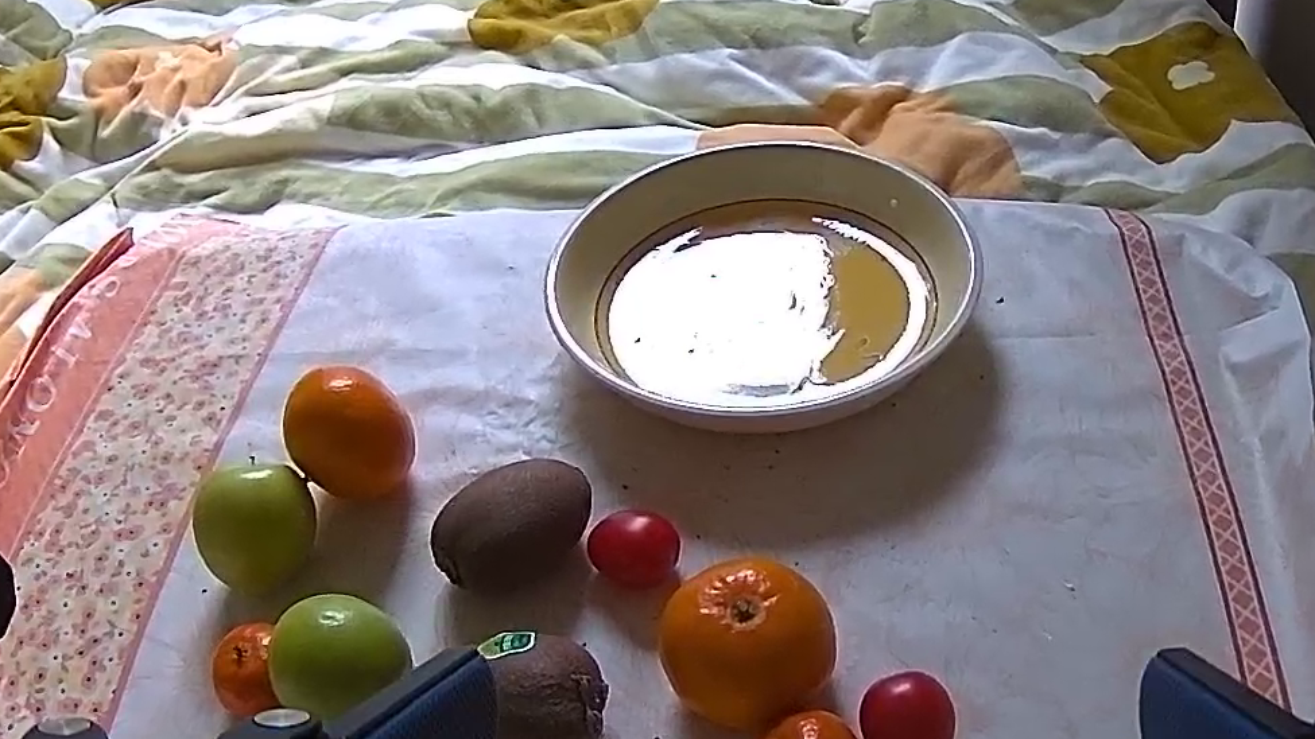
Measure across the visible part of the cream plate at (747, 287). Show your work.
Actual size ≈ 19.9 cm
Edges: (546, 286), (978, 286)
Apparent size = 978 − 546 = 432 px
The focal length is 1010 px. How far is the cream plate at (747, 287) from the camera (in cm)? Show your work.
Distance = focal length × actual size ÷ apparent size = 1010 × 19.9 ÷ 432 = 46.5 cm
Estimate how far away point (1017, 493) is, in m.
0.407
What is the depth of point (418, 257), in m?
0.530
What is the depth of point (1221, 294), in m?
0.472
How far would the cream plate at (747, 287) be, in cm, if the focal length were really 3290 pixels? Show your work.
Distance = focal length × actual size ÷ apparent size = 3290 × 19.9 ÷ 432 = 151.6 cm
